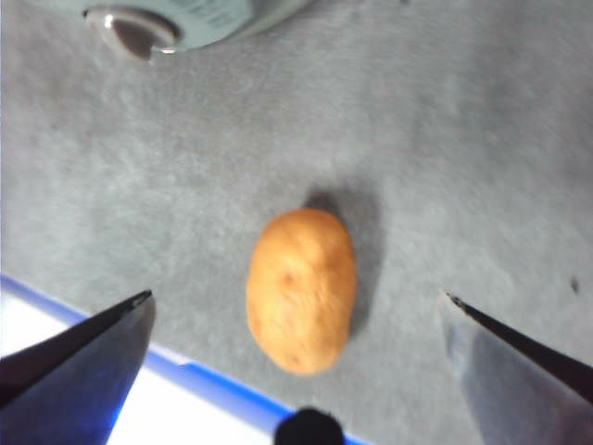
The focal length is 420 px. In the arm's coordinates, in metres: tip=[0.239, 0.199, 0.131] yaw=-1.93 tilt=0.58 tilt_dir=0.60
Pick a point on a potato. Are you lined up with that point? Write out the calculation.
Potato: at (301, 282)
Spot straight below the gripper: (402, 258)
Gap right in the image ~ -0.039 m
Gap up in the image ~ -0.009 m
Image right, in the arm's axes = (cos(yaw), sin(yaw)) = (cos(-1.93), sin(-1.93)) = (-0.352, -0.936)
Image up, in the arm's axes = (-sin(yaw), cos(yaw)) = (0.936, -0.352)
Move = gap right * image right + gap up * image up = -0.039 * (-0.352, -0.936) + (-0.009) * (0.936, -0.352) = (0.005, 0.040) m
Target = tip + move = (0.239, 0.199) + (0.005, 0.040) = (0.244, 0.239) m
Length of the move = sqrt(0.005**2 + 0.040**2) = 0.040 m
Lined up (within 0.02 m)? 0.040 >= 0.02, so no
